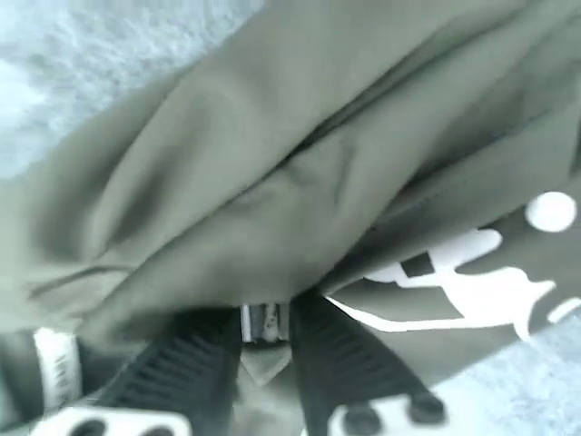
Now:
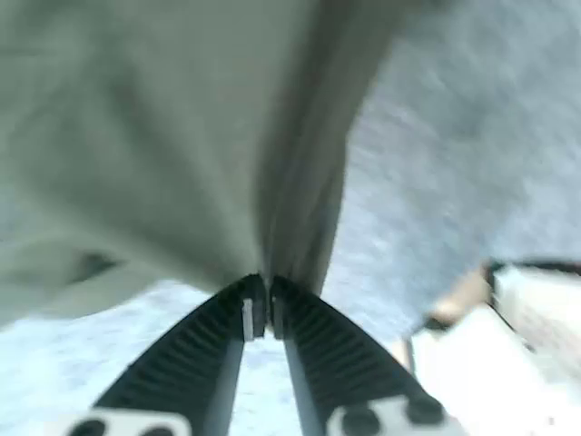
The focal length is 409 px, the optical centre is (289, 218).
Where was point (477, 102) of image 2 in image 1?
out of view
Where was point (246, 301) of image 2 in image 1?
moved
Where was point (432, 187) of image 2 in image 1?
[545, 398]
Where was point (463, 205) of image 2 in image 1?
[570, 412]
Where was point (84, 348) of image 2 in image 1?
out of view
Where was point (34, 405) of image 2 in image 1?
out of view
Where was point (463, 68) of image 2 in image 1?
out of view
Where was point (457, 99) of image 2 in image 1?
out of view
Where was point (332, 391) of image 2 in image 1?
on the gripper
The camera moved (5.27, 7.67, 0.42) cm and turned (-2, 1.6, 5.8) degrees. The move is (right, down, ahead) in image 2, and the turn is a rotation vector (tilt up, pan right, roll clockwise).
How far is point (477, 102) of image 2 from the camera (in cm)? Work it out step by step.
In image 1: out of view, so can't triangulate
Depth by eye ≈ 17.0 cm
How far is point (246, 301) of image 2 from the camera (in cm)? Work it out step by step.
In image 1: it moved, so can't triangulate
Depth by eye ≈ 12.1 cm
